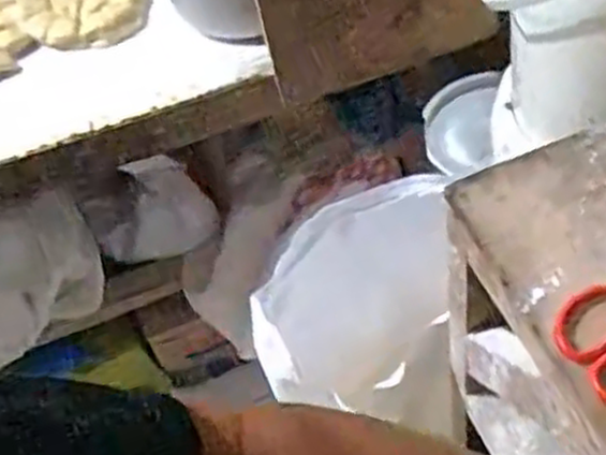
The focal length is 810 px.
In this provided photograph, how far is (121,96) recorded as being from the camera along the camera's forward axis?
114.6cm

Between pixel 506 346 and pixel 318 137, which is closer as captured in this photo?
pixel 506 346

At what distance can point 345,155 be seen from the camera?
1390 millimetres

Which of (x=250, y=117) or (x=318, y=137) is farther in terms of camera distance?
(x=318, y=137)

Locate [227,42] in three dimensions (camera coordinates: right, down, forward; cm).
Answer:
(-10.0, -25.3, 111.6)

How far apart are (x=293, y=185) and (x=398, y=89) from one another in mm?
301

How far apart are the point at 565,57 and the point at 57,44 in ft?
2.30

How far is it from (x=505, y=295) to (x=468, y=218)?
0.265 feet

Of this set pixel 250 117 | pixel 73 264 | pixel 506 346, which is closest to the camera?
pixel 506 346

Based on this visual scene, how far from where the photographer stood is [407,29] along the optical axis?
1100mm

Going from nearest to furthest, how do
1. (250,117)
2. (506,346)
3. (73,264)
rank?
(506,346) → (250,117) → (73,264)

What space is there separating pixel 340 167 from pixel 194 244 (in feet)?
1.03

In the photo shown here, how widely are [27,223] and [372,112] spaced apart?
0.55 m

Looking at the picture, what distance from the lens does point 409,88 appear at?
121.9 cm

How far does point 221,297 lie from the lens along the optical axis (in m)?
1.51

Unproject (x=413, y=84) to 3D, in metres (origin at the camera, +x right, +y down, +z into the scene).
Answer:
(0.167, -0.216, 1.202)

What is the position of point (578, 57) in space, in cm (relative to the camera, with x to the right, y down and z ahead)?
(29.4, -18.1, 83.2)

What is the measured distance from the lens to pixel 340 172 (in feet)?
4.66

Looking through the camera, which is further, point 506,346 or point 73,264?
point 73,264

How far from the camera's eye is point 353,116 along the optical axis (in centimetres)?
129.0

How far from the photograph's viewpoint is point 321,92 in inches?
44.51

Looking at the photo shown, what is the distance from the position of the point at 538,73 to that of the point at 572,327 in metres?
0.39

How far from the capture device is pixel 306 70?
1.11 meters
